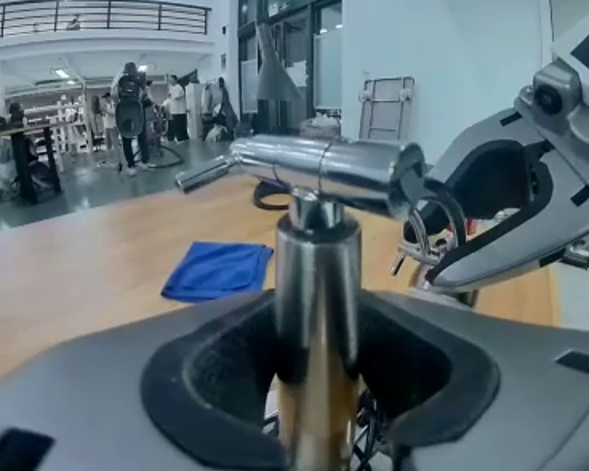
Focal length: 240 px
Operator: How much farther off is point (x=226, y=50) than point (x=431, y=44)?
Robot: 247 centimeters
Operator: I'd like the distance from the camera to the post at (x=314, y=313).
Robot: 7 centimeters
